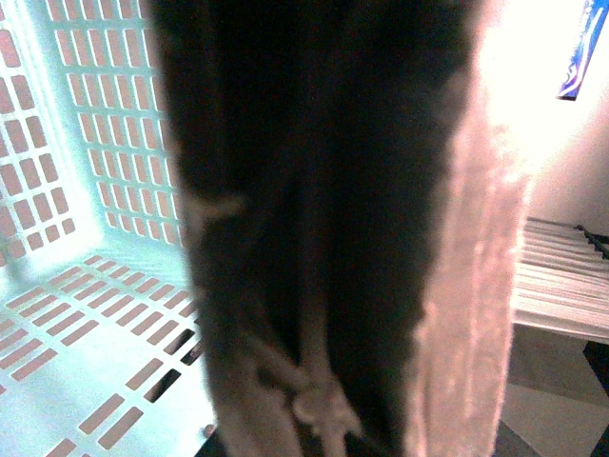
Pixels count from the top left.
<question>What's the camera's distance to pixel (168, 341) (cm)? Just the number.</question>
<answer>24.3</answer>
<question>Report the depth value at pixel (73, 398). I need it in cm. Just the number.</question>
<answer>21.0</answer>
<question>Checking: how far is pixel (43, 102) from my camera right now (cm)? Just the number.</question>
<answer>27.1</answer>
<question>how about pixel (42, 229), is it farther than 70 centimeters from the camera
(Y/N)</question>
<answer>N.</answer>
